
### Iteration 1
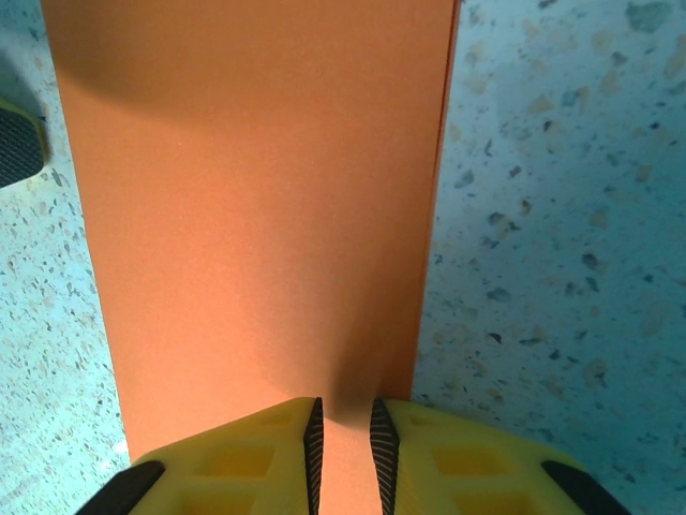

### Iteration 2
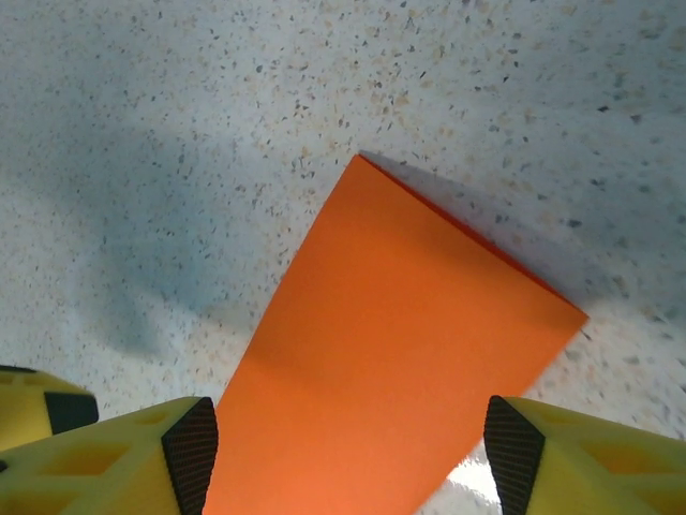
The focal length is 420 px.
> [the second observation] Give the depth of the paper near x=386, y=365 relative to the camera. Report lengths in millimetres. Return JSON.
{"answer_mm": 156}
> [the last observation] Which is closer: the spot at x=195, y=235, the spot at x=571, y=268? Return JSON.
{"answer": "spot at x=571, y=268"}
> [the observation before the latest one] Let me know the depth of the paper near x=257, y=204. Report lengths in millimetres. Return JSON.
{"answer_mm": 88}
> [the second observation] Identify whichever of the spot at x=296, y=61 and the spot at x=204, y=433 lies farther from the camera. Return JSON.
{"answer": "spot at x=296, y=61"}
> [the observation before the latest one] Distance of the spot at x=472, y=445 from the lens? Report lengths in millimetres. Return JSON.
{"answer_mm": 69}
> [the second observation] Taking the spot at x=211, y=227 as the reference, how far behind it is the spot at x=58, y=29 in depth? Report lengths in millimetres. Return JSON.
{"answer_mm": 60}
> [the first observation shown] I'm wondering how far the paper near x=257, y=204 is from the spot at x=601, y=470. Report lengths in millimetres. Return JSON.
{"answer_mm": 82}
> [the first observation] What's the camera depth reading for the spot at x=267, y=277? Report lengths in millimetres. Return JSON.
{"answer_mm": 93}
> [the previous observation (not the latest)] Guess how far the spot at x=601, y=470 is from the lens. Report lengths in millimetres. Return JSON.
{"answer_mm": 74}
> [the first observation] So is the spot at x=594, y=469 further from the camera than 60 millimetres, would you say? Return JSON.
{"answer": true}
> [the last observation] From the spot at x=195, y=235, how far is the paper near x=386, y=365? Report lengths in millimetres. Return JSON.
{"answer_mm": 116}
